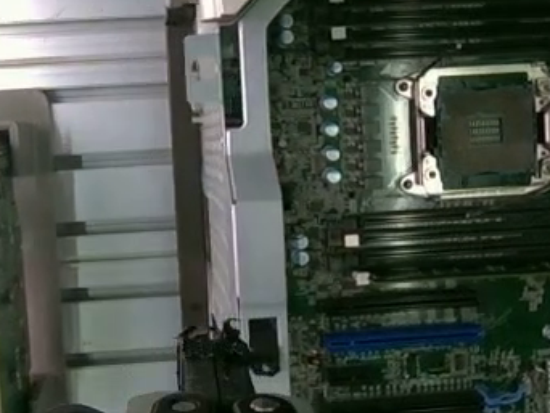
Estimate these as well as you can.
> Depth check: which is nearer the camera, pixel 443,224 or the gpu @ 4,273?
The gpu @ 4,273 is the nearer one.
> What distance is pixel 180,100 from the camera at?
It's about 35.2 centimeters away.
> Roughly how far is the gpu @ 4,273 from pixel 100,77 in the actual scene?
Around 12.9 centimeters, point to point.
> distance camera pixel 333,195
It's 37.3 centimeters away.
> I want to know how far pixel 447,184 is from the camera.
I'd estimate 38.2 centimeters.
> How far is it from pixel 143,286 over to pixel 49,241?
They're about 6.3 centimeters apart.
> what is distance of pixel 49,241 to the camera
Its depth is about 36.1 centimeters.
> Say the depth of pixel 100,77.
Pixel 100,77 sits about 36.1 centimeters away.
